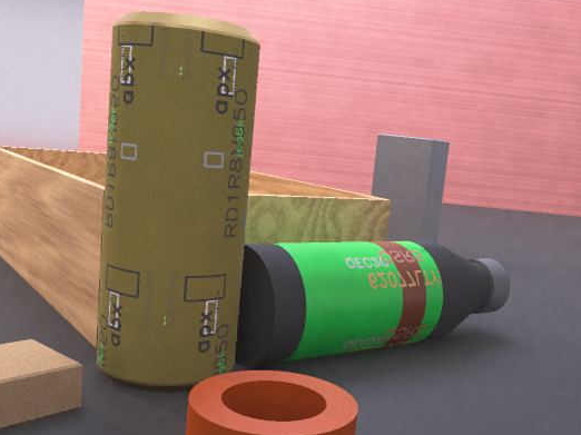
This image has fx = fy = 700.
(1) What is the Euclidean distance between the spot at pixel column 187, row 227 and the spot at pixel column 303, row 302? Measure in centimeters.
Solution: About 6.1 cm.
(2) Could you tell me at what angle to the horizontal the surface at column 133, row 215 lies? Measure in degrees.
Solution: About 90 degrees.
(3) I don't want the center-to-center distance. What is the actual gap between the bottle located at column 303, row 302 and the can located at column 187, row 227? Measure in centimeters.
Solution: About 0.5 cm.
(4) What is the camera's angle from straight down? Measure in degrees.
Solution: About 83 degrees.
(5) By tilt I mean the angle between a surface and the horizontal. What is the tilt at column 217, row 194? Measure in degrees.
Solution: About 90 degrees.
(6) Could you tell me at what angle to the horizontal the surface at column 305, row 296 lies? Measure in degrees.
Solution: About 70 degrees.
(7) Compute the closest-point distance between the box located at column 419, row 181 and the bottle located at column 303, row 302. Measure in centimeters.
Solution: About 16.6 cm.
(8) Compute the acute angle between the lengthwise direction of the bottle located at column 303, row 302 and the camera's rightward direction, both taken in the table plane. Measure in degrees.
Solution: About 34 degrees.
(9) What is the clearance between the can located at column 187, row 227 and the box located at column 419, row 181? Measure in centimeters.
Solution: About 29.4 cm.
